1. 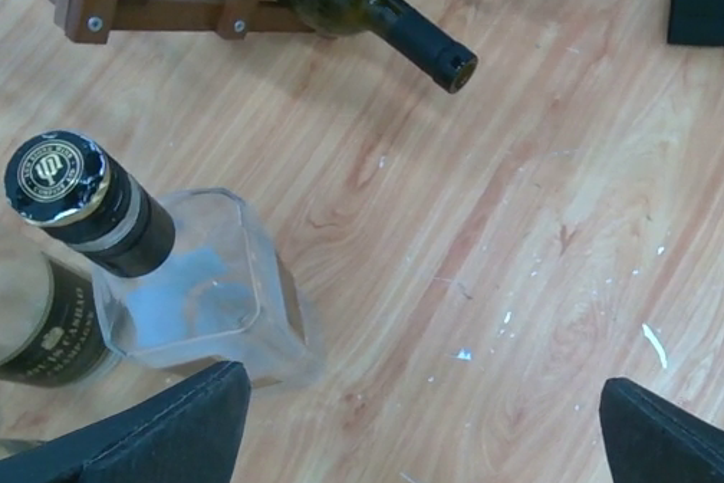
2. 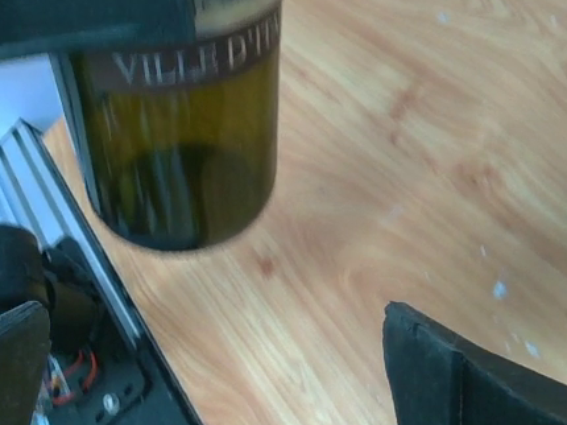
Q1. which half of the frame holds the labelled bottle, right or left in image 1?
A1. left

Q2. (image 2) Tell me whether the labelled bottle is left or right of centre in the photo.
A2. left

